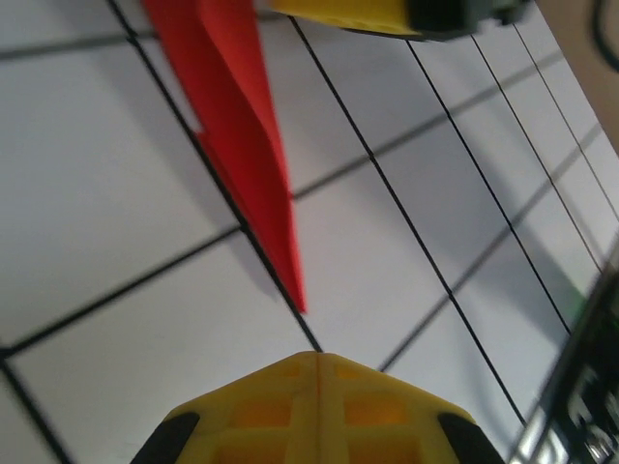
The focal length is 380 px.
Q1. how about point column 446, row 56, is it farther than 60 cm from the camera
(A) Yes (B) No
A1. (B)

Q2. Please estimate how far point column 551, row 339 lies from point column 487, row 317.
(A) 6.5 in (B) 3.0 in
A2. (B)

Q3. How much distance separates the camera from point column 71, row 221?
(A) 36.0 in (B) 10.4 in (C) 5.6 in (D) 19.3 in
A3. (C)

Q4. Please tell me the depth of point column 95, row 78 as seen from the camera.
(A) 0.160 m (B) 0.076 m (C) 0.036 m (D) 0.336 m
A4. (A)

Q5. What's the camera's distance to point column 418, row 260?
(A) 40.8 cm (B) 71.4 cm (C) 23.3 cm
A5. (C)

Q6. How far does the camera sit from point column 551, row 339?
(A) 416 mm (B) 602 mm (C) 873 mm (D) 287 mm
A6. (D)

